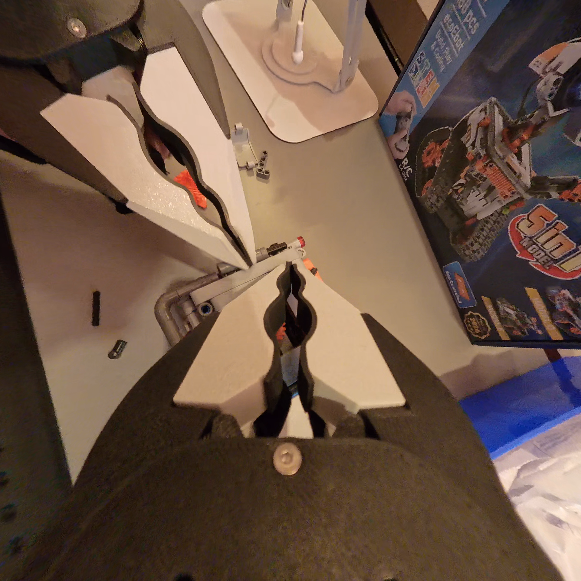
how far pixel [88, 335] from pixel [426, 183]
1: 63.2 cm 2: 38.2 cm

2

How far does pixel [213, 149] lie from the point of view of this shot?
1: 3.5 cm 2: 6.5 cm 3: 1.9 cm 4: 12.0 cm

4

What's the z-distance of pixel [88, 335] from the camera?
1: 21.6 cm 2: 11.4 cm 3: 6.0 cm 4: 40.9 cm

1

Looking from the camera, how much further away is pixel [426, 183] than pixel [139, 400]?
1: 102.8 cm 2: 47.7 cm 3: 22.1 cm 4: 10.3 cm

3

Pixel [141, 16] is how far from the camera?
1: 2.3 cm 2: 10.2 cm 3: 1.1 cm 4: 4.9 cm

2

